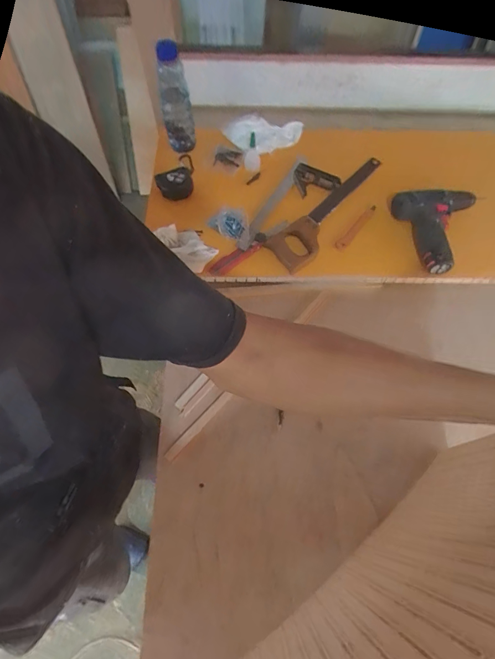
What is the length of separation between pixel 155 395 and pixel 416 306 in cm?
106.7

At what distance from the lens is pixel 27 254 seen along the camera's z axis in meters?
0.21

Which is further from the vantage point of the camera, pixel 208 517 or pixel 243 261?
pixel 243 261

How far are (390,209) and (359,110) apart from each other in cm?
38.1

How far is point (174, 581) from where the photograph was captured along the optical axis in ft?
1.74

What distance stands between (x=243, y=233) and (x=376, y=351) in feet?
1.52

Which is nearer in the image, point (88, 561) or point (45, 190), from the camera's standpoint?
point (45, 190)

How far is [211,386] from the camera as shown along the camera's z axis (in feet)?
2.09

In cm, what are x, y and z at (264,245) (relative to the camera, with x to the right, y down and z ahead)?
(3.6, -17.2, 74.0)

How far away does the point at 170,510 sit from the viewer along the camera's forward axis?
57.0 cm

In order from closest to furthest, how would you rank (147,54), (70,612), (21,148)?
(21,148) < (70,612) < (147,54)

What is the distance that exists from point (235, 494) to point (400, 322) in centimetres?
48.1

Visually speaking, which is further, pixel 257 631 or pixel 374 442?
pixel 374 442

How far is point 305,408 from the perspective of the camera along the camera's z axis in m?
0.33

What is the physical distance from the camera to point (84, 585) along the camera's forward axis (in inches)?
23.33

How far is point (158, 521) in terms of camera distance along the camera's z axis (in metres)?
0.56

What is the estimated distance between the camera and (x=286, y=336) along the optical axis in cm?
32.2

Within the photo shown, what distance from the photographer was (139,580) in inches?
46.23

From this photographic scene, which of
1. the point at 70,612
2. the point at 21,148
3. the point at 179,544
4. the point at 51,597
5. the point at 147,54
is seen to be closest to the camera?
the point at 21,148

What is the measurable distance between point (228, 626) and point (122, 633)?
89.8cm

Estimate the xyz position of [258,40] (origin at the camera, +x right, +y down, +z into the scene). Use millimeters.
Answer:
(50, -1352, 1686)

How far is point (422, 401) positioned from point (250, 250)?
1.638 feet

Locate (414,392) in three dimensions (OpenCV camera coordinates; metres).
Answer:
(0.140, 0.053, 0.301)
